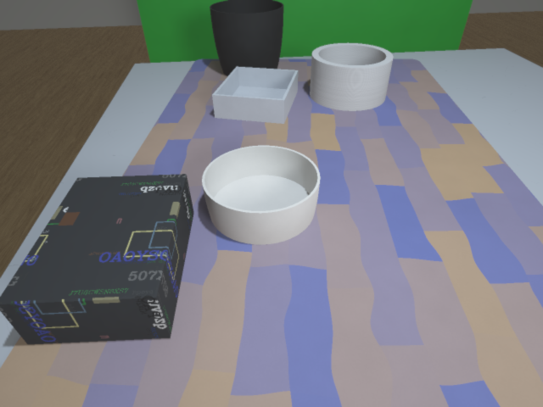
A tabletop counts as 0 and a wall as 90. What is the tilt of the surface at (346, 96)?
90 deg

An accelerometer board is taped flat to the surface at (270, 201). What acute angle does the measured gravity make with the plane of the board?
90 deg

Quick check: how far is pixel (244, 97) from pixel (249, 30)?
12 cm

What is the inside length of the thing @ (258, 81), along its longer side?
8 cm

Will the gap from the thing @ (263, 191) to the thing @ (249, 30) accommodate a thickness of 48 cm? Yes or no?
no

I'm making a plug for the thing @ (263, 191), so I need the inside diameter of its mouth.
8 cm

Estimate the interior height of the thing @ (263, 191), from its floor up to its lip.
3 cm

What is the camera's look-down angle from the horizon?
39 deg

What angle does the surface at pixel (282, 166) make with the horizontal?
86 deg

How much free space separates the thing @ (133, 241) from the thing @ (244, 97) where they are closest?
16 cm

